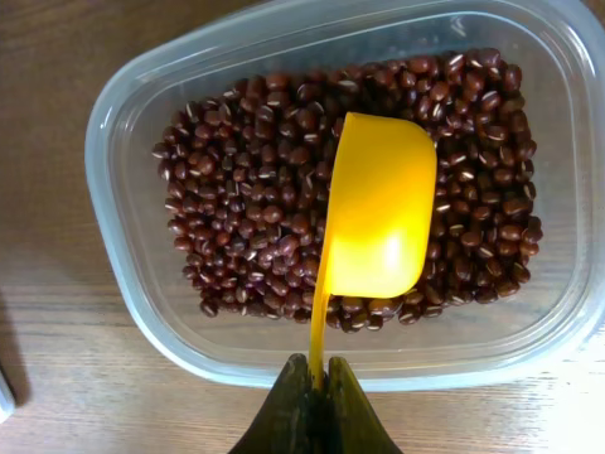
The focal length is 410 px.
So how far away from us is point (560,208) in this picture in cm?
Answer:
The distance between the lens and point (560,208) is 16.7 cm.
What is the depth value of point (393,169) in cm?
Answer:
Judging by eye, point (393,169) is 12.0 cm from the camera.
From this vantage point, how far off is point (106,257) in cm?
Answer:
Measured from the camera, point (106,257) is 25.1 cm away.
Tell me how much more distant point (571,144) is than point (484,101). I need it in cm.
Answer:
Relative to point (484,101), point (571,144) is further back by 2.8 cm.
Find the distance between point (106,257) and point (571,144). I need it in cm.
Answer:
The segment joining point (106,257) and point (571,144) has a length of 24.9 cm.
